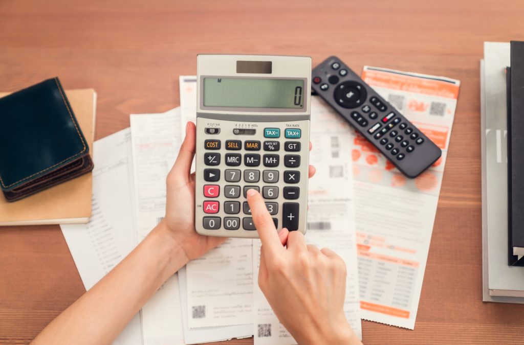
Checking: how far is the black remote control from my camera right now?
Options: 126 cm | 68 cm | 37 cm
68 cm
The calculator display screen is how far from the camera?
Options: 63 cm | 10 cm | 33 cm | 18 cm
63 cm
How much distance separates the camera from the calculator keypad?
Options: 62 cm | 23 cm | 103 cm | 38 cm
62 cm
